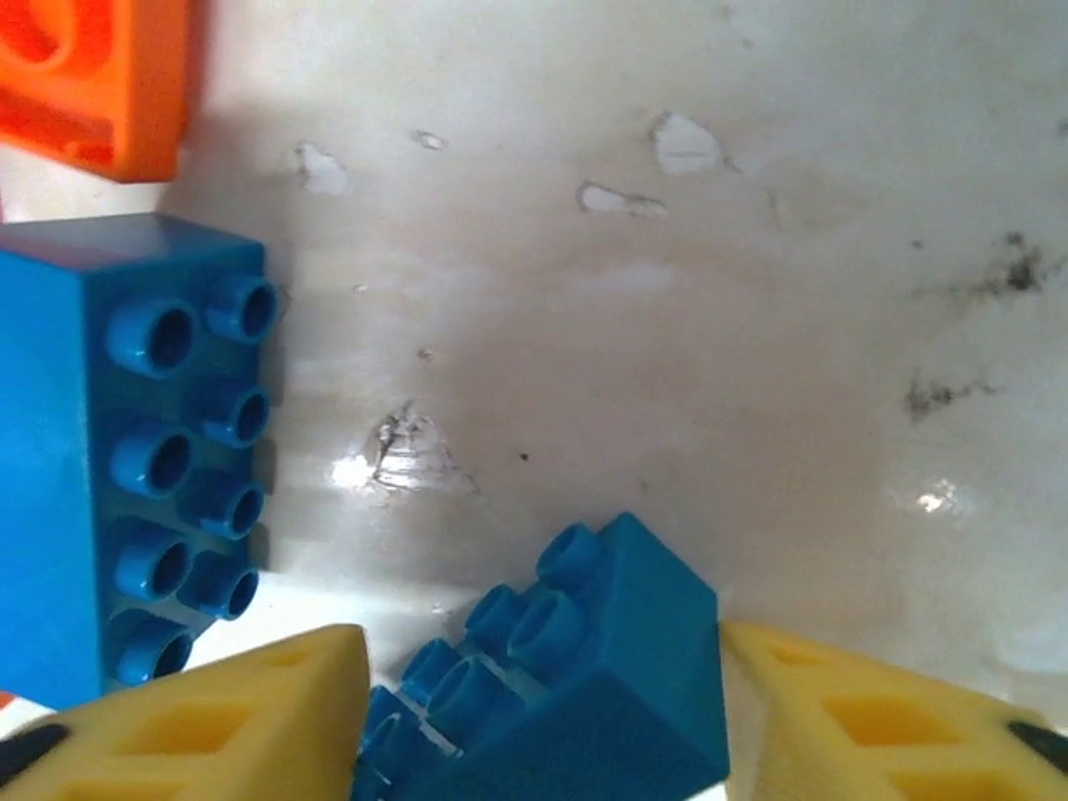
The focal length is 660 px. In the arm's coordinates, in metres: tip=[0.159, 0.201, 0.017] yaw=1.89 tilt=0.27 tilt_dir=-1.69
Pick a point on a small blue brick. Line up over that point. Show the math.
Small blue brick: pixel (584, 626)
Going straight down, the gripper lands at: (538, 655)
Gap right in the picture: about 0.009 m
Gap up in the picture: about 0.013 m
Picture right, in the arm's axes = (cos(yaw), sin(yaw)) = (cos(1.89), sin(1.89)) = (-0.314, 0.949)
Picture up, in the arm's axes = (-sin(yaw), cos(yaw)) = (-0.949, -0.314)
Move = gap right * picture right + gap up * picture up = 0.009 * (-0.314, 0.949) + 0.013 * (-0.949, -0.314) = (-0.015, 0.004) m
New position = tip + move = (0.159, 0.201) + (-0.015, 0.004) = (0.144, 0.205) m
Length of the move = sqrt((-0.015)^2 + 0.004^2) = 0.016 m
Lined up already (within 0.02 m)? 0.016 < 0.02, so yes
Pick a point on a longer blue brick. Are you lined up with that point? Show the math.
Longer blue brick: pixel (151, 469)
Going straight down, the gripper lands at: (538, 655)
Gap right in the picture: about -0.043 m
Gap up in the picture: about 0.031 m
Picture right, in the arm's axes = (cos(yaw), sin(yaw)) = (cos(1.89), sin(1.89)) = (-0.314, 0.949)
Picture up, in the arm's axes = (-sin(yaw), cos(yaw)) = (-0.949, -0.314)
Move = gap right * picture right + gap up * picture up = -0.043 * (-0.314, 0.949) + 0.031 * (-0.949, -0.314) = (-0.016, -0.051) m
New position = tip + move = (0.159, 0.201) + (-0.016, -0.051) = (0.143, 0.150) m
Length of the move = sqrt((-0.016)^2 + (-0.051)^2) = 0.053 m
Lined up (within 0.02 m)? 0.053 >= 0.02, so no
